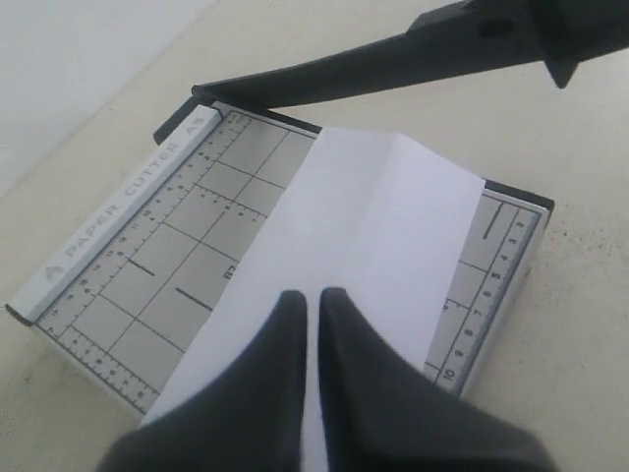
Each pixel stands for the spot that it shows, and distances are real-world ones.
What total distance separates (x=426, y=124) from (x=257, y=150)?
11.7 centimetres

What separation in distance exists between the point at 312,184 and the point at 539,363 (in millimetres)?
143

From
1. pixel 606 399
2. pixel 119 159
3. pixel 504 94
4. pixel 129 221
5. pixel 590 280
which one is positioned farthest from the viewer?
pixel 119 159

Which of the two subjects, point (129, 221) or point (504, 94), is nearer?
point (129, 221)

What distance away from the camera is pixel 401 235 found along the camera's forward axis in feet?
0.771

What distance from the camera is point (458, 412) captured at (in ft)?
0.210

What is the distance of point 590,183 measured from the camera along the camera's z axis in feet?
0.901

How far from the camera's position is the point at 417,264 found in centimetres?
22.6

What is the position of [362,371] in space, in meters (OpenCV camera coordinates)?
(0.008, 0.025, 0.078)

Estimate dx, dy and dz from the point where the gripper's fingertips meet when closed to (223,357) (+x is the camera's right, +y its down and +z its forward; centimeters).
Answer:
(-4.3, 3.4, 10.4)

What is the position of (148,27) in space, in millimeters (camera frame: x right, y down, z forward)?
(-147, -169, 438)

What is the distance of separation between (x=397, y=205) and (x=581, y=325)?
0.103 m

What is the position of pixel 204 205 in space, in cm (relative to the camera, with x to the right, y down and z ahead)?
(-6.3, -0.6, 28.2)

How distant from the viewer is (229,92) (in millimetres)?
327

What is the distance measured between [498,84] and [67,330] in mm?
305

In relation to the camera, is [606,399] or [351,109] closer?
[606,399]

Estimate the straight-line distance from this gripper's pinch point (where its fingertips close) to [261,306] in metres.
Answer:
0.118

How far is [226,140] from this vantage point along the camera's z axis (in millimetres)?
311

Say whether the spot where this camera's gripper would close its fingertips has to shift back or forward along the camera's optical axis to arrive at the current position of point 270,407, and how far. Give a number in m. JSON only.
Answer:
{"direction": "back", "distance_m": 0.054}

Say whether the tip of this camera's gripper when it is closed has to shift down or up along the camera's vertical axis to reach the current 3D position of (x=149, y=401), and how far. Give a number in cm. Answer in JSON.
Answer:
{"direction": "down", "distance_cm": 5.2}

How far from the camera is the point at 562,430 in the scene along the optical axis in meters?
0.209

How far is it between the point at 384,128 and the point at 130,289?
0.194 meters

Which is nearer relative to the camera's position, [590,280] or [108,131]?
[590,280]

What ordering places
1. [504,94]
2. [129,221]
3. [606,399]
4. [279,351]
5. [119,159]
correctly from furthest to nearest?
[119,159] > [504,94] > [129,221] > [606,399] > [279,351]

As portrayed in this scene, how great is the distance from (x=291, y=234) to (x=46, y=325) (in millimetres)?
137

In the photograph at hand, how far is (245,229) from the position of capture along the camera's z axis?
10.45 inches

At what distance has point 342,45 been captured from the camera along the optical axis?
0.397 meters
